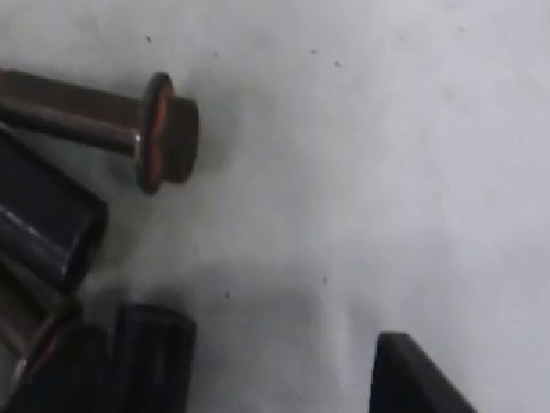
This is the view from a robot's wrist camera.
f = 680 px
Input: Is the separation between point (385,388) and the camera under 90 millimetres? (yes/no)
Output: no
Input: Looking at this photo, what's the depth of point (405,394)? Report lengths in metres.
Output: About 0.103 metres.
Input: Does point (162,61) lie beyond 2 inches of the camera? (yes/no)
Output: yes
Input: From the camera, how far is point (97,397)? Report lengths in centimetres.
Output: Estimated at 10.6 centimetres.
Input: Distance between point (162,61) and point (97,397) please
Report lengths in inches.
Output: They're about 3.1 inches apart.
